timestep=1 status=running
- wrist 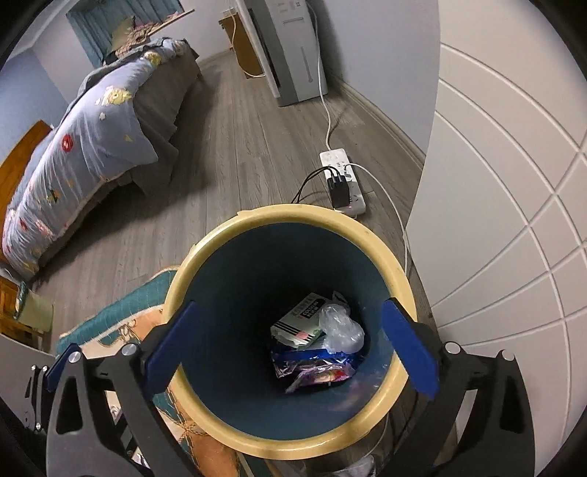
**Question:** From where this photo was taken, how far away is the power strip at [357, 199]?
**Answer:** 505 millimeters.

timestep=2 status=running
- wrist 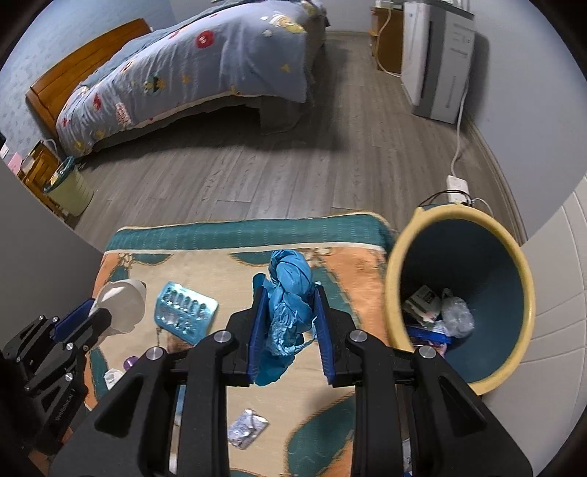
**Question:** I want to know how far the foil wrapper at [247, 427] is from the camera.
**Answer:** 186 millimeters.

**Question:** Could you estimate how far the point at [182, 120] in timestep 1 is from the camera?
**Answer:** 1133 millimeters.

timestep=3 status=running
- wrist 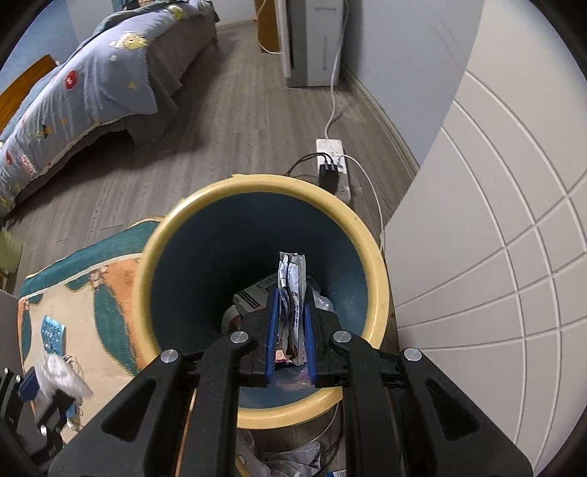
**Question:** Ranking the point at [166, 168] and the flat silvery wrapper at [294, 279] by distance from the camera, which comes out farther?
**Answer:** The point at [166, 168].

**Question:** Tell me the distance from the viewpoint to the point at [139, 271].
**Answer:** 201 millimeters.

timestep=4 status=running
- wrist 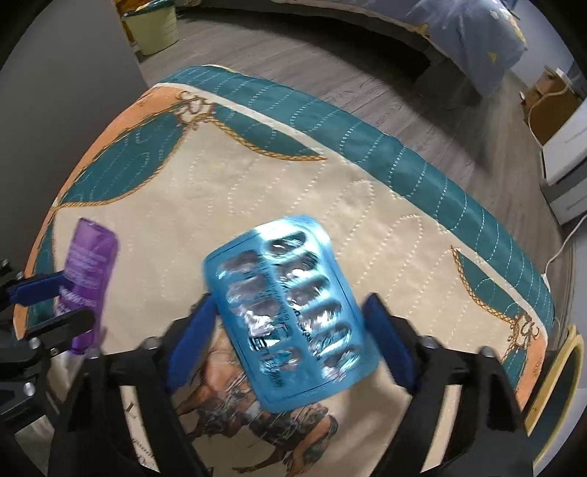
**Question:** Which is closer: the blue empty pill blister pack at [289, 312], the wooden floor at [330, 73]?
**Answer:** The blue empty pill blister pack.

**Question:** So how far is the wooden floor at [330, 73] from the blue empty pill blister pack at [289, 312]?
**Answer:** 669 millimeters.

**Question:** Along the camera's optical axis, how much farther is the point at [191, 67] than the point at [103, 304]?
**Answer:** 68 millimeters.

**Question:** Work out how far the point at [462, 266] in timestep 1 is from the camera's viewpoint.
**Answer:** 236 millimeters.

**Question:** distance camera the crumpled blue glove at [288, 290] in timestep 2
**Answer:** 107 millimeters.

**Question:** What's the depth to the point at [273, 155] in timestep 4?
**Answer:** 134 millimeters.

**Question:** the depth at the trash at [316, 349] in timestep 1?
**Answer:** 328 millimeters.

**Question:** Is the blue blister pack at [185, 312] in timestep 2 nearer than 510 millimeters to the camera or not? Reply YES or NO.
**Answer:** YES.

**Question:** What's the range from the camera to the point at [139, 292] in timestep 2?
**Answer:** 164 millimeters.

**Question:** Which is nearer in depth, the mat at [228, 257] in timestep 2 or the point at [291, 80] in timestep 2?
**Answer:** The mat at [228, 257] in timestep 2.

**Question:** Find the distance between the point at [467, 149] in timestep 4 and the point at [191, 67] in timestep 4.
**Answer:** 684 millimeters.

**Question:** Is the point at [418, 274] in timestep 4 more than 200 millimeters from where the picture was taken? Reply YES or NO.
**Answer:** NO.

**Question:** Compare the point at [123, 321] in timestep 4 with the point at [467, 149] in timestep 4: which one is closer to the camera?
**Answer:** The point at [123, 321] in timestep 4.

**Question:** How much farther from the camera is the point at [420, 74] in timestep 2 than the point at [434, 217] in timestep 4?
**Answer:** 513 millimeters.

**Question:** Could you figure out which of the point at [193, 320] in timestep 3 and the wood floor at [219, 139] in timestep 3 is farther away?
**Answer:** The wood floor at [219, 139] in timestep 3.

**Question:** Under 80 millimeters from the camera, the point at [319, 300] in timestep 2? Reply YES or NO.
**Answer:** NO.

